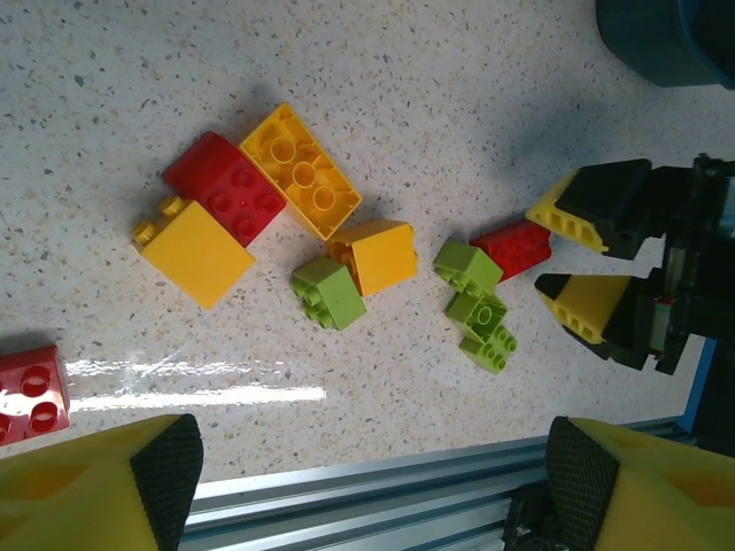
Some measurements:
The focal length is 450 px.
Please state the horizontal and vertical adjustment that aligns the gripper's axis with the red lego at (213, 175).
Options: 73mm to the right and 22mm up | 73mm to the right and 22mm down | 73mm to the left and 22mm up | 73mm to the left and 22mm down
73mm to the left and 22mm up
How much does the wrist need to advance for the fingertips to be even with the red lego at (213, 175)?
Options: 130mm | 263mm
130mm
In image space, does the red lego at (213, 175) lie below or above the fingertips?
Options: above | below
above
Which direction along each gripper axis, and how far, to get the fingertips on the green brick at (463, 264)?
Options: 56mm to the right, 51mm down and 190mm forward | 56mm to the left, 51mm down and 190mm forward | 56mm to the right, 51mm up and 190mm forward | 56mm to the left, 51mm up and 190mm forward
56mm to the right, 51mm down and 190mm forward
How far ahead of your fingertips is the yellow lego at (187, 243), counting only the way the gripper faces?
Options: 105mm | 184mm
105mm
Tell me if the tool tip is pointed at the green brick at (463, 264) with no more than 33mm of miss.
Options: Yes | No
No
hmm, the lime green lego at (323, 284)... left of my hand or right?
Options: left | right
left
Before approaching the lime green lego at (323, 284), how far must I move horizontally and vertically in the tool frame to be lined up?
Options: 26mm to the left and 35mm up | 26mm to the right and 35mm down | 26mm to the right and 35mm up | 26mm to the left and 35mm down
26mm to the left and 35mm down
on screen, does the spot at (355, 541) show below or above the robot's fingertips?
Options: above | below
below
